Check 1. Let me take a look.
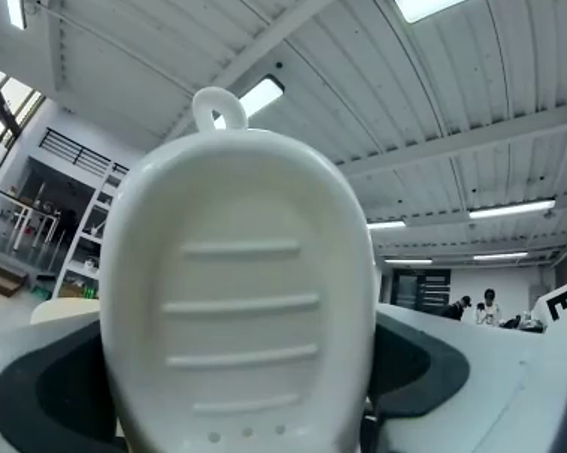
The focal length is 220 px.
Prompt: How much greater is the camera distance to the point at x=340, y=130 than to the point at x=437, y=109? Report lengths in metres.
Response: 0.58

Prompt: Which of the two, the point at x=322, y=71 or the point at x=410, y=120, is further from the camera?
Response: point at x=410, y=120

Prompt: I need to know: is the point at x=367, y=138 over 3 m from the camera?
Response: no

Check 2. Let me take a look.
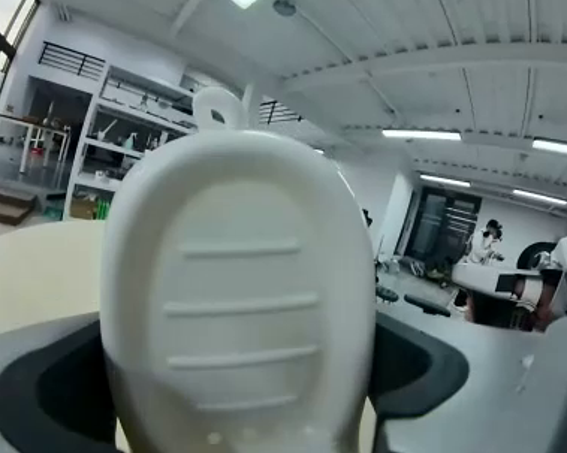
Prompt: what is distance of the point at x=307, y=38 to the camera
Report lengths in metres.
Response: 2.09

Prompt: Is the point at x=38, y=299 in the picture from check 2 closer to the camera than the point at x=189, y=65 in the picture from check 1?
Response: yes

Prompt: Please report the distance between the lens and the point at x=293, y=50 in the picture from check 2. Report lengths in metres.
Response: 2.38

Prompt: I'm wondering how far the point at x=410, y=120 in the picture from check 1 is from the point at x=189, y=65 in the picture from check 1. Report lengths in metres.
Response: 2.25

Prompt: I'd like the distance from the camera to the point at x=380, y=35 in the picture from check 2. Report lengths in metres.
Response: 1.78

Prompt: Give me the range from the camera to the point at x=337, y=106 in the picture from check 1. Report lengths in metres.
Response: 2.05

